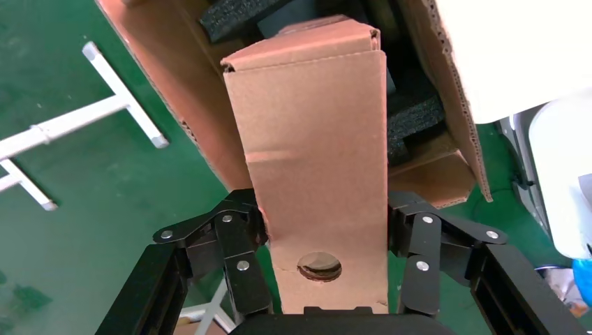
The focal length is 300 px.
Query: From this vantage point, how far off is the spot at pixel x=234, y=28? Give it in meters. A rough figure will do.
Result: 0.43 meters
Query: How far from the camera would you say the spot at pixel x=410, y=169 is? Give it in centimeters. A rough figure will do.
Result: 47 centimeters
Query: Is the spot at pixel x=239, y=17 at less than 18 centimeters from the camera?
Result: no
